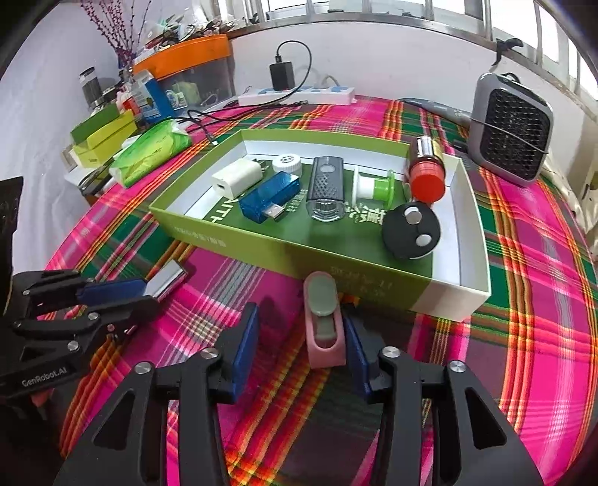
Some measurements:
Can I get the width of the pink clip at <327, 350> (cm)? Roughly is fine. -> 2 cm
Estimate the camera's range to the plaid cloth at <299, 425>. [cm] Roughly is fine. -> 9 cm
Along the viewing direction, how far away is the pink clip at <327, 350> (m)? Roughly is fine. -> 0.10 m
